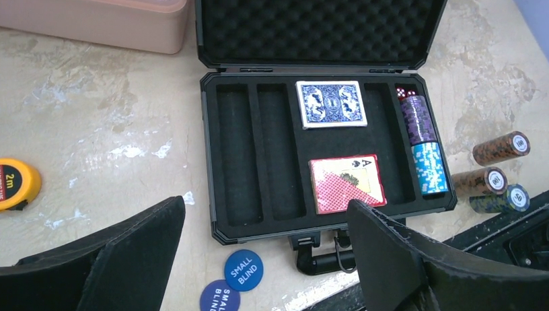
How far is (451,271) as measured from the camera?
61 mm

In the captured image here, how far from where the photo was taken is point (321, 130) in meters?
0.371

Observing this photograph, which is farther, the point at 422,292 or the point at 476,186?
the point at 476,186

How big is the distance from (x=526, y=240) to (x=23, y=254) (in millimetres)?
698

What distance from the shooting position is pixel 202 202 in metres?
0.370

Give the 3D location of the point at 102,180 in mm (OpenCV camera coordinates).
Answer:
(-208, 30, 351)

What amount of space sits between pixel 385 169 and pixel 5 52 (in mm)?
516

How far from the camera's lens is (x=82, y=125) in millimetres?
362

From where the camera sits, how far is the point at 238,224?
13.28 inches

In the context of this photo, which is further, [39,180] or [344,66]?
[344,66]

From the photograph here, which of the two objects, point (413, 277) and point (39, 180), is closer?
point (413, 277)

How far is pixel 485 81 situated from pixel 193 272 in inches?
23.83

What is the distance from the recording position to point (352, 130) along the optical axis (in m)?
0.382

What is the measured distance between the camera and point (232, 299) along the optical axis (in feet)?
1.135

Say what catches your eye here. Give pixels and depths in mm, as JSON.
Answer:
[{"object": "yellow tape measure", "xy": [11, 184], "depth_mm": 312}, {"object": "blue deck", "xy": [331, 104], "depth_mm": 380}, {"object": "red deck", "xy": [345, 182], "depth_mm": 353}]

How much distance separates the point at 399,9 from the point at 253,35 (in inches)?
8.26

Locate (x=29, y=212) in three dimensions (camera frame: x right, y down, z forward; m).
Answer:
(-0.275, 0.064, 0.327)

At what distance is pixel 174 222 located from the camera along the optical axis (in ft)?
0.440
